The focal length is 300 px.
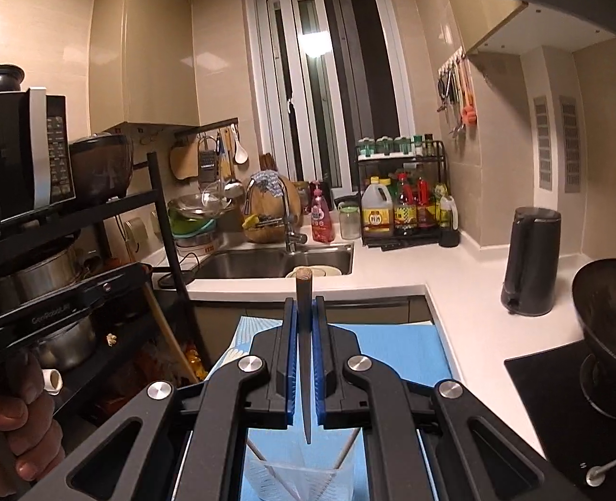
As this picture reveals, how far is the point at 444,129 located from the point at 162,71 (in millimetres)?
1278

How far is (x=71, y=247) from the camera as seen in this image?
58.4 centimetres

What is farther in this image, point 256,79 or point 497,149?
point 256,79

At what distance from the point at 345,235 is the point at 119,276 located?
1247mm

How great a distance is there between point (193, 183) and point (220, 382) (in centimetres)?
158.5

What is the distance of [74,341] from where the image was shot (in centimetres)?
56.0

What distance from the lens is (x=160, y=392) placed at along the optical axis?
61 millimetres

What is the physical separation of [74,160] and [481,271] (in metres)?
1.233

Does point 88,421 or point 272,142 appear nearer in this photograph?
point 88,421

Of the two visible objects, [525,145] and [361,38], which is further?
[361,38]

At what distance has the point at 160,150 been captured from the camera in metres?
1.353

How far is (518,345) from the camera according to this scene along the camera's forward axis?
1.588ft

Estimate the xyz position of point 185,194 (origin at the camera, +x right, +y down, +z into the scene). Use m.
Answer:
(-0.672, -0.303, 1.503)

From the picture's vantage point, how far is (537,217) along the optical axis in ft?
1.665

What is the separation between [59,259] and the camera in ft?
1.722

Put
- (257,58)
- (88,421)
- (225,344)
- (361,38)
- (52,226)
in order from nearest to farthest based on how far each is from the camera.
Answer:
1. (52,226)
2. (88,421)
3. (225,344)
4. (361,38)
5. (257,58)

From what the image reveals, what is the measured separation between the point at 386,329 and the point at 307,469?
19.28 inches

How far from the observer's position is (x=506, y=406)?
1.172ft

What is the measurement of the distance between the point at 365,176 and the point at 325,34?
0.793m

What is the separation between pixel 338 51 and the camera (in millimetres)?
1235

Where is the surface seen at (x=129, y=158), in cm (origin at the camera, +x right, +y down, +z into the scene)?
(-52.0, -26.3, 71.4)

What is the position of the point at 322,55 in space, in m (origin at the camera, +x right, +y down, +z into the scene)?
(0.080, -0.986, 1.259)

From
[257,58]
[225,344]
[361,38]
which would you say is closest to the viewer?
[225,344]
